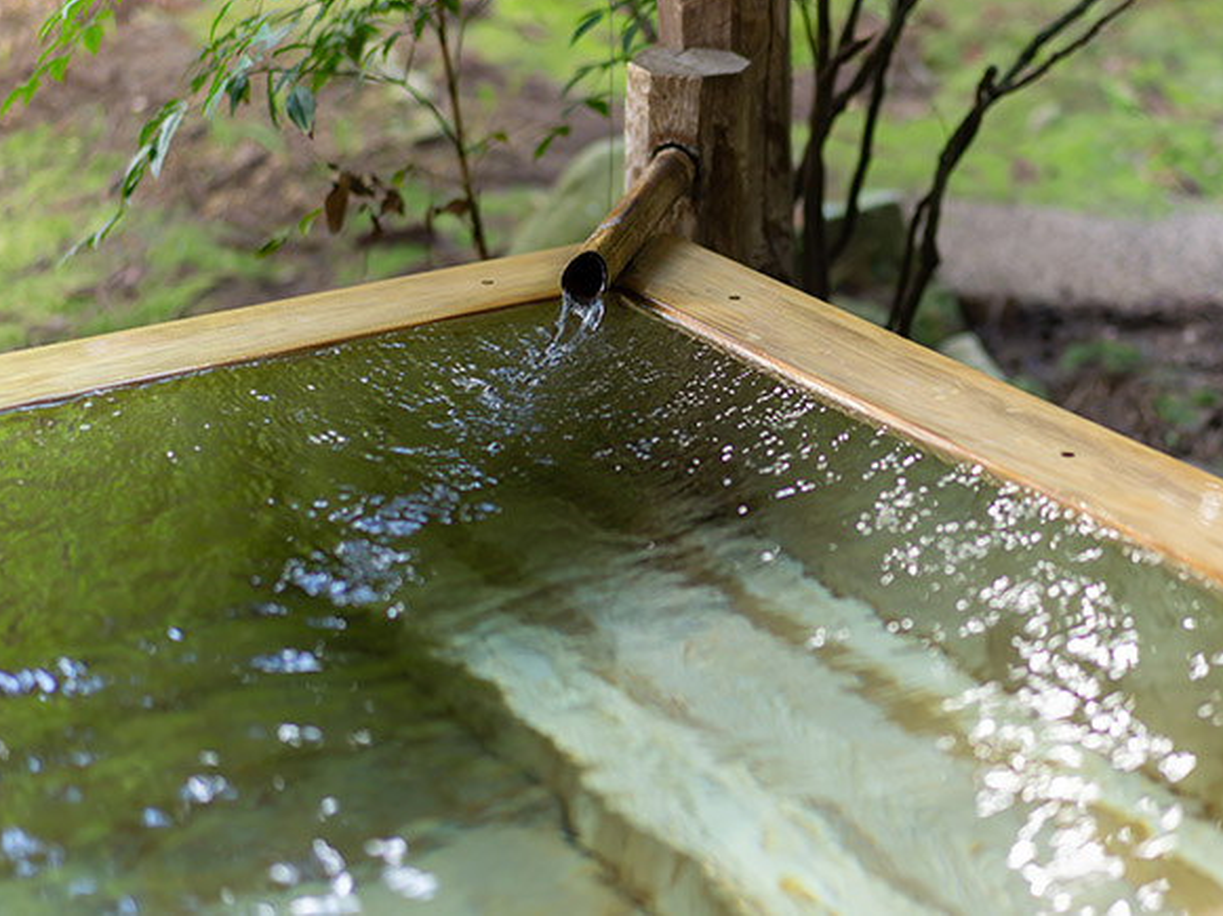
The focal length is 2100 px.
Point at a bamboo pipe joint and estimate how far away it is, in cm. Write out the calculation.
Position in the image: (630, 224)
Endpoints: (571, 297), (689, 152)
Size in pixels = sqrt((689 - 571)^2 + (297 - 152)^2) = 187 px
Real size: about 22.0 cm
Distance = focal length * real size / size in pixels = 2100 * 22.0 / 187 = 247.1 cm
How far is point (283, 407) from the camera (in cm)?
221.4
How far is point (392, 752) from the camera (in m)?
1.822
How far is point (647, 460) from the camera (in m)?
2.149
